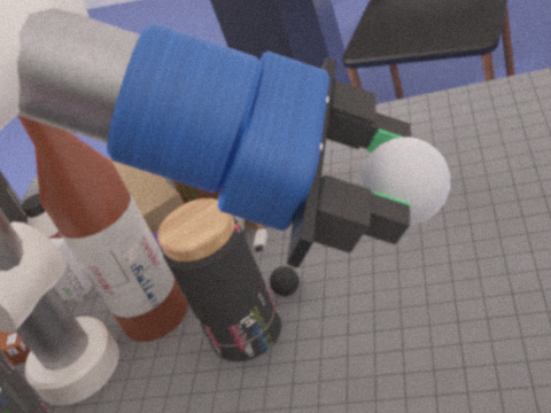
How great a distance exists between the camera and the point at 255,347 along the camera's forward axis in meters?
0.660

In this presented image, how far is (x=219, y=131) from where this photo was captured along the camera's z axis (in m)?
0.306

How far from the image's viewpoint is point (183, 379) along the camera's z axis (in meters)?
0.682

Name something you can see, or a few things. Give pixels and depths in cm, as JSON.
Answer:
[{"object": "ball", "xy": [284, 281], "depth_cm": 70.6}, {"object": "jar", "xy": [219, 280], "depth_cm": 60.5}]

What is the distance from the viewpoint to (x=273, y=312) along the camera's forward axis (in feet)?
2.199

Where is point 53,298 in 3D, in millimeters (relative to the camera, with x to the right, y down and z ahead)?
(-209, 87, 662)

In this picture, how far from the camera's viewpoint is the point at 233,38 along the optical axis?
9.361 feet

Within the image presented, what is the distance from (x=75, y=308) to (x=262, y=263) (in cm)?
22.7

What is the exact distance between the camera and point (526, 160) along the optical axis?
77.7cm

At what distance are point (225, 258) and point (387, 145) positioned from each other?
0.281 m

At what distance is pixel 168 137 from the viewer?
307mm

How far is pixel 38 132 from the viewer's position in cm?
60.0

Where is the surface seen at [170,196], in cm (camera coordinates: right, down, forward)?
(-12.7, -1.2, 85.5)
